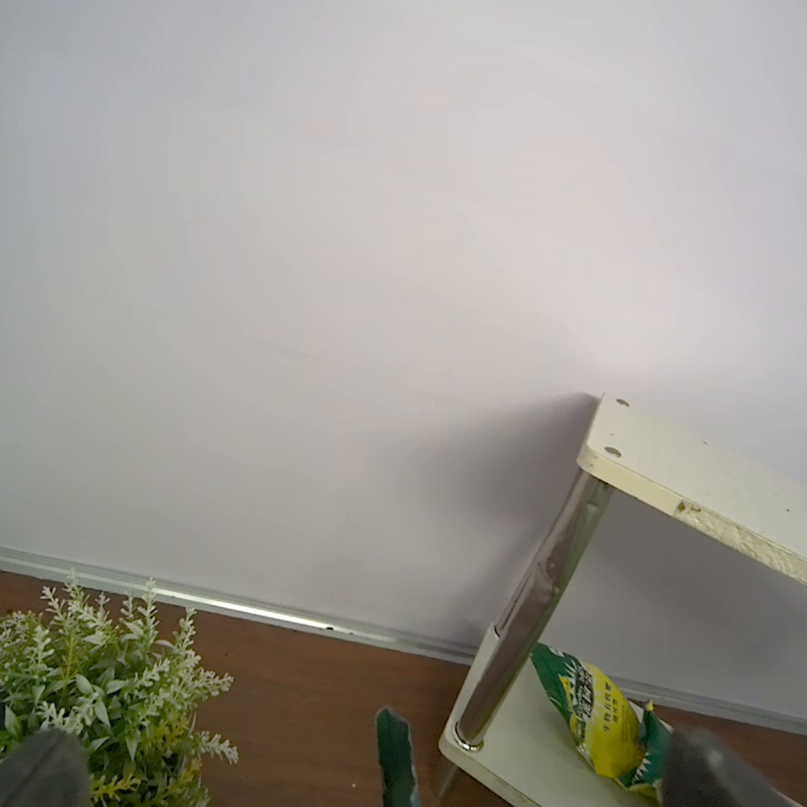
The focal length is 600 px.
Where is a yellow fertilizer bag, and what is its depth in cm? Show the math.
Pixel: (621, 736)
Edge pixels: (578, 748), (618, 689)
Size in the image = sqrt((618 - 578)^2 + (748 - 689)^2) = 71 px
Actual size ≈ 6.3 cm
Depth = focal length * actual size / size in the image = 600 * 6.3 / 71 = 53.2 cm
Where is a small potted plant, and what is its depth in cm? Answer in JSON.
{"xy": [87, 673], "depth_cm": 34.2}
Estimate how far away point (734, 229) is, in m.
0.55
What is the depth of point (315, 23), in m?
0.47
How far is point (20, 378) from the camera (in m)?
0.57
